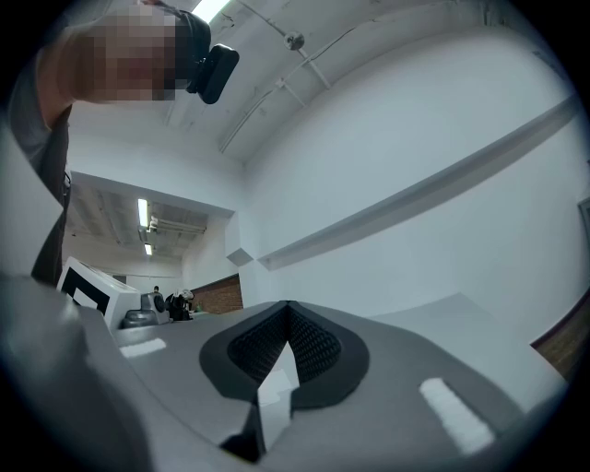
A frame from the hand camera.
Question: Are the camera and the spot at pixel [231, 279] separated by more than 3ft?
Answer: Yep.

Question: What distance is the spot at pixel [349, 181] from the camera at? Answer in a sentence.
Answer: The scene depth at the spot at pixel [349, 181] is 3.2ft.

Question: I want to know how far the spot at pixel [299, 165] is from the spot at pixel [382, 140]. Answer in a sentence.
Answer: The distance from the spot at pixel [299, 165] to the spot at pixel [382, 140] is 2.6ft.

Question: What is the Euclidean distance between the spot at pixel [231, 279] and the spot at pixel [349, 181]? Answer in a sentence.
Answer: Taking depth into account, the spot at pixel [231, 279] and the spot at pixel [349, 181] are 7.8ft apart.

